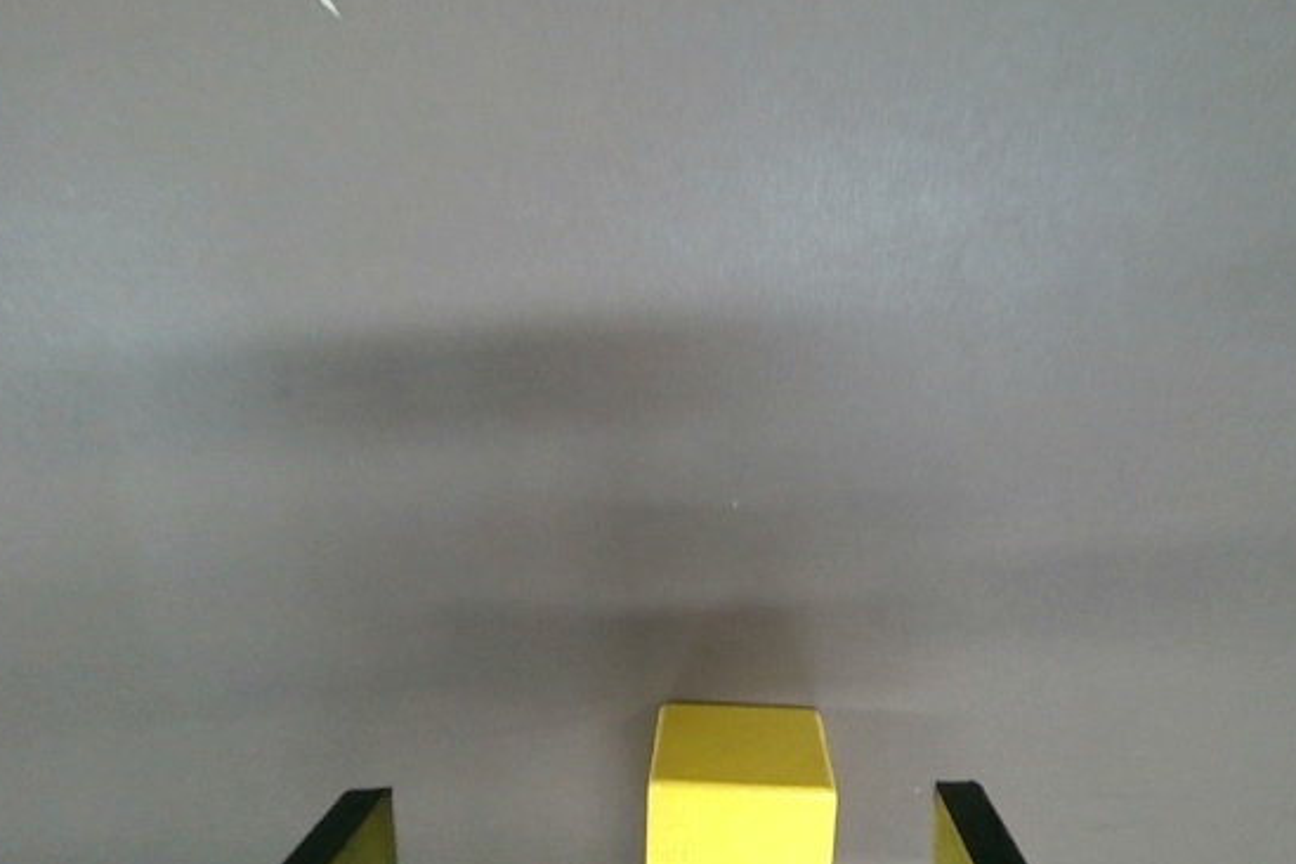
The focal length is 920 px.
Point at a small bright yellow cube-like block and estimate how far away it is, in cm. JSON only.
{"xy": [744, 784], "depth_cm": 23.0}
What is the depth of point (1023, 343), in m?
0.25
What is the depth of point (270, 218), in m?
0.25
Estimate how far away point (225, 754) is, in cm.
28.1
